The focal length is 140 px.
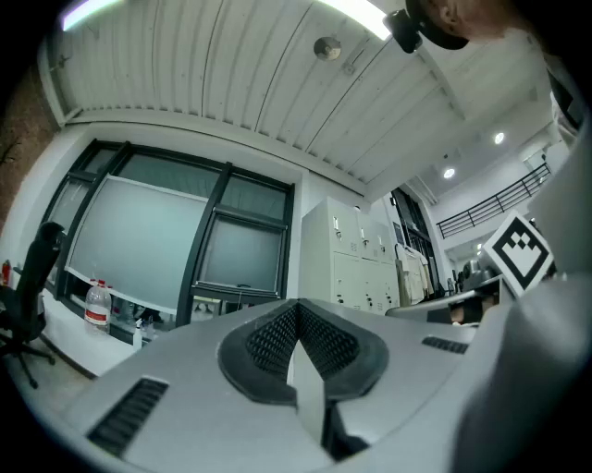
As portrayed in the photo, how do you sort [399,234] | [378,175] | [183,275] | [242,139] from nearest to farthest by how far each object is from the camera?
[183,275], [242,139], [378,175], [399,234]

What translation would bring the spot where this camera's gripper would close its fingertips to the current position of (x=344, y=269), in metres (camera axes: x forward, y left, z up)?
(0.781, -0.317, -0.178)

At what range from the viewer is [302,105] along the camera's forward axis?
4.061 ft

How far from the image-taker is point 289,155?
1719mm

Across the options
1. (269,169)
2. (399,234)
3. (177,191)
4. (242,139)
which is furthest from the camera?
(399,234)

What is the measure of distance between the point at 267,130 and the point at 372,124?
4.323 feet

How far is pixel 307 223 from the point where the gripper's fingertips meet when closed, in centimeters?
119.6

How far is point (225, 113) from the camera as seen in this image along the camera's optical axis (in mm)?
1255

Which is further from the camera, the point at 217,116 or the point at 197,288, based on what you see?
the point at 217,116

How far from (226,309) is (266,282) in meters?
0.501

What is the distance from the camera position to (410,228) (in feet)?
11.771

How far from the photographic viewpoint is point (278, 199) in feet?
6.500

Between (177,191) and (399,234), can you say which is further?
(399,234)

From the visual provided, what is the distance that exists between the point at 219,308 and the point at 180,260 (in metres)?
0.601

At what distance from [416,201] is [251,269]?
716.0 cm

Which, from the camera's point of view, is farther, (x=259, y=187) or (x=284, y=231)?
(x=259, y=187)

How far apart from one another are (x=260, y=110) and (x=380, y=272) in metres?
2.113

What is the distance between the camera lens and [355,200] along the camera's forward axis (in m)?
2.151

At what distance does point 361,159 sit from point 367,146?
0.766ft

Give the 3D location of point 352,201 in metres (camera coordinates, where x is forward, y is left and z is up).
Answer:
(2.092, -0.902, 0.523)

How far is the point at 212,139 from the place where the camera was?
133.1 cm

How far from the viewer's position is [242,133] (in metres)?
1.463

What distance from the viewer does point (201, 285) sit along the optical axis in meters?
1.080

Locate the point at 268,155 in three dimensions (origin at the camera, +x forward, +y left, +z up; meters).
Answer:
(1.623, 0.344, 1.009)

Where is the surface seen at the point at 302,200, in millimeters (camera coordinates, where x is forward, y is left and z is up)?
(1586, -72, 404)

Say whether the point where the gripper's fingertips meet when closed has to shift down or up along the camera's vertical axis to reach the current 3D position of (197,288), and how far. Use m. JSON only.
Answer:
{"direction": "down", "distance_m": 0.426}

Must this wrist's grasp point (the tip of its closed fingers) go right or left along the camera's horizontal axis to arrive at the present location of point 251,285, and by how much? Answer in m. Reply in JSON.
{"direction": "left", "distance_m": 0.464}
